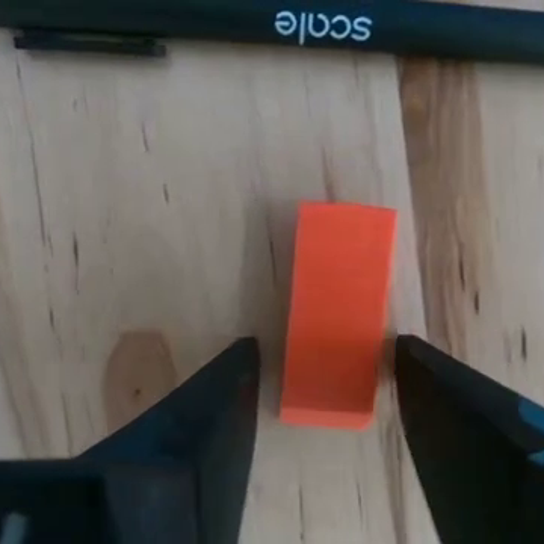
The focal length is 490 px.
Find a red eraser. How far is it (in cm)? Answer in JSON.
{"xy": [339, 315], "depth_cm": 9.4}
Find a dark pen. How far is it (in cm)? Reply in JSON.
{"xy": [309, 26], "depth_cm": 8.9}
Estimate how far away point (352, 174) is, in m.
0.097
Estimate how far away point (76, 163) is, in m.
0.095
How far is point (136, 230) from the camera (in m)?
0.097
